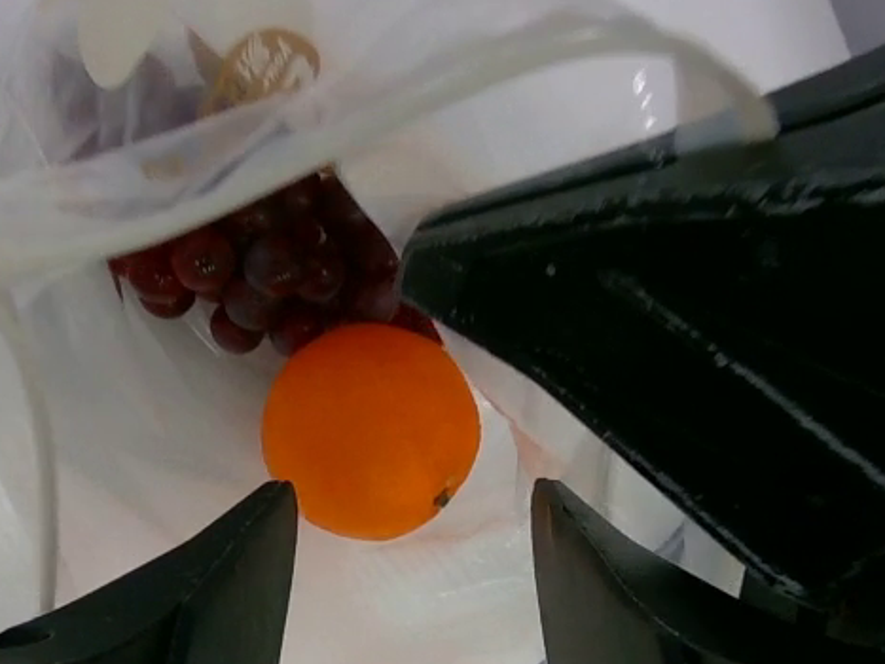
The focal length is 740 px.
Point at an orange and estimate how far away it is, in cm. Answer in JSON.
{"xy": [372, 418], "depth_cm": 22.7}
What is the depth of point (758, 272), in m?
0.09
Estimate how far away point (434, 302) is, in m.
0.12
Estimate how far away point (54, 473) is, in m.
0.26
